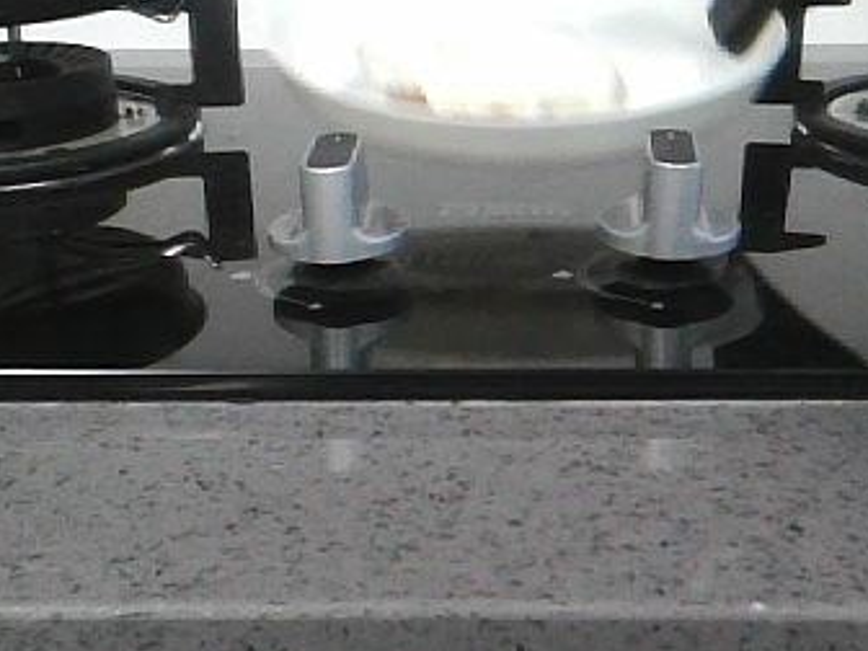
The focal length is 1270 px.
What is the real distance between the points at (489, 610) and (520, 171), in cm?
61.1
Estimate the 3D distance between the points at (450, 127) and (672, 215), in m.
0.083
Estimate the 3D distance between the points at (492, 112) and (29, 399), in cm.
15.9
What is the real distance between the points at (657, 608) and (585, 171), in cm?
61.0
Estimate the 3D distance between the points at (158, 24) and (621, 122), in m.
0.488
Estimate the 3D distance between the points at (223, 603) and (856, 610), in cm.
11.5
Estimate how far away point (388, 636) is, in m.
0.234
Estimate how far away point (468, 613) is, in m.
0.232
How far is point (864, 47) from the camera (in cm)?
78.2
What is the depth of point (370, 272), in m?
0.365
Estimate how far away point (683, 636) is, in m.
0.232
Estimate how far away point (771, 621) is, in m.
0.231
